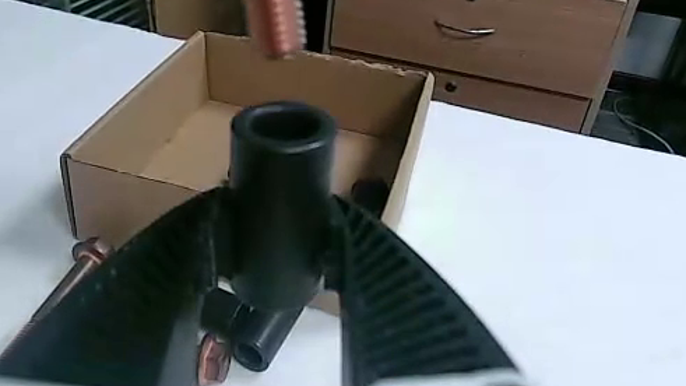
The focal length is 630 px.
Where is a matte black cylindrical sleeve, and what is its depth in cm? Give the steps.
Pixel: (287, 266)
Edges: (272, 311), (285, 103)
Size in the image = sqrt((285 - 272)^2 + (311 - 103)^2) = 208 px
Actual size: about 4.1 cm
Distance = focal length * actual size / size in the image = 630 * 4.1 / 208 = 12.4 cm
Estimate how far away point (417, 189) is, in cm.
36.4
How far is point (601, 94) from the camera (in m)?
1.128
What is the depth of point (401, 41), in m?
1.195
